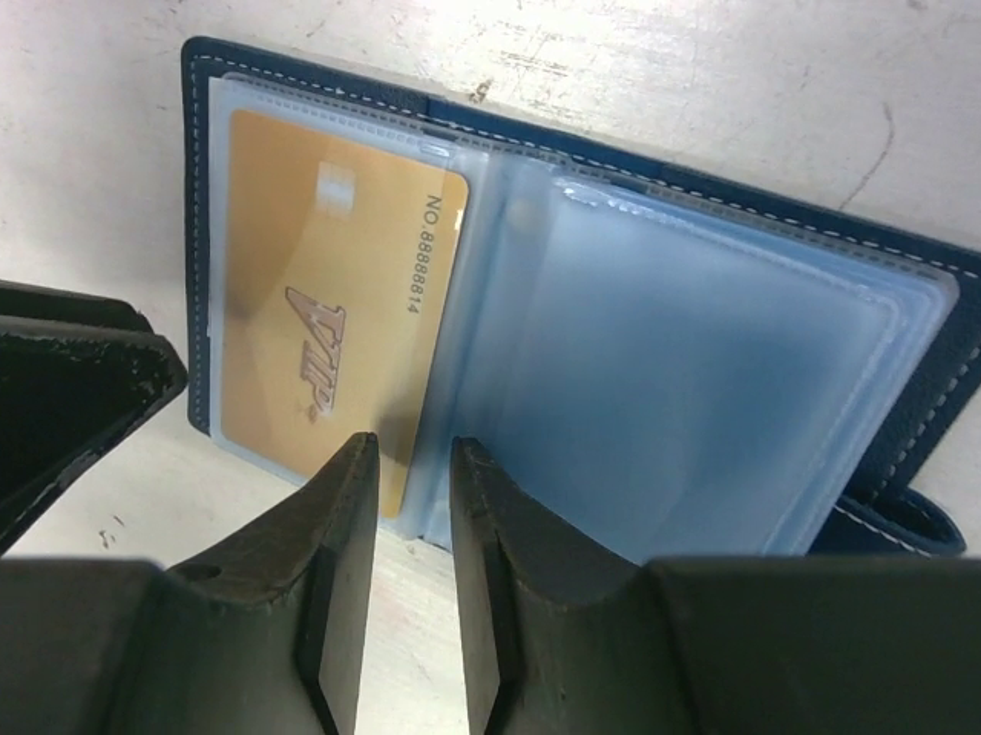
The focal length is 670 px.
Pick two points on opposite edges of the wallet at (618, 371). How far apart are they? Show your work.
True span: about 15.8 cm
Endpoints: (187, 247), (923, 459)
Span in pixels = sqrt((923 - 187)^2 + (459 - 247)^2) = 766 px
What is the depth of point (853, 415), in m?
0.101
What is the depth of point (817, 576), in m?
0.034
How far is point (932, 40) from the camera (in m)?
0.093
